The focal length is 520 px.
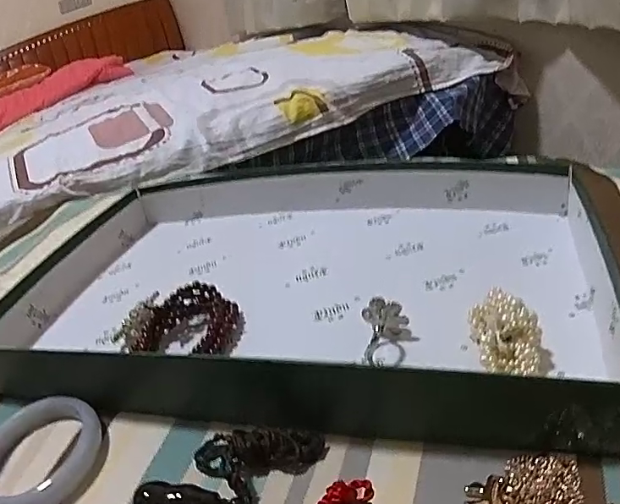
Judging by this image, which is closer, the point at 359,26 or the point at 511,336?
the point at 511,336

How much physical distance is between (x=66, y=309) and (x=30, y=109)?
6.559ft

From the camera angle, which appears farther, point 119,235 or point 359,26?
point 359,26

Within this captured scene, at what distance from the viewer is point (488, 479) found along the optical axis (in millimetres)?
151

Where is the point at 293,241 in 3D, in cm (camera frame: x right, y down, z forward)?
(-1.0, -0.7, 34.0)

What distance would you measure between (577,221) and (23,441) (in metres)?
0.330

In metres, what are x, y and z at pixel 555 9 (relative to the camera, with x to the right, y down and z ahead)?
(0.419, -0.471, 0.794)

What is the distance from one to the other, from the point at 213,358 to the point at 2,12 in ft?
9.472

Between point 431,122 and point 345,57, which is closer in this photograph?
point 431,122

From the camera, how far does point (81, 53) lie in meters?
2.416

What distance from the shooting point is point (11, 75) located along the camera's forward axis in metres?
2.019

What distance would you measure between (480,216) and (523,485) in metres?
0.216

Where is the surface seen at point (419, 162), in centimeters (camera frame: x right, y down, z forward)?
(7.2, -6.2, 34.2)

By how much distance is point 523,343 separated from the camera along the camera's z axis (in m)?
0.191

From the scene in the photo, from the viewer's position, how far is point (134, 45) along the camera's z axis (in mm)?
2540

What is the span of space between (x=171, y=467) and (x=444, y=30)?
110.9cm

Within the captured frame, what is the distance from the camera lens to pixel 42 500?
0.170m

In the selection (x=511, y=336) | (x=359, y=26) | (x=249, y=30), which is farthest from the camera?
(x=249, y=30)

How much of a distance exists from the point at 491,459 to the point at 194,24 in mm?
2752

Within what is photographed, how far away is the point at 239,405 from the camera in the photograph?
191mm

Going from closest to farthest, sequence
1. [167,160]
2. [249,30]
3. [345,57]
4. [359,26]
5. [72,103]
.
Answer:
[167,160] → [345,57] → [359,26] → [72,103] → [249,30]

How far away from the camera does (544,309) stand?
233mm

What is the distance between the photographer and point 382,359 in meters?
0.219
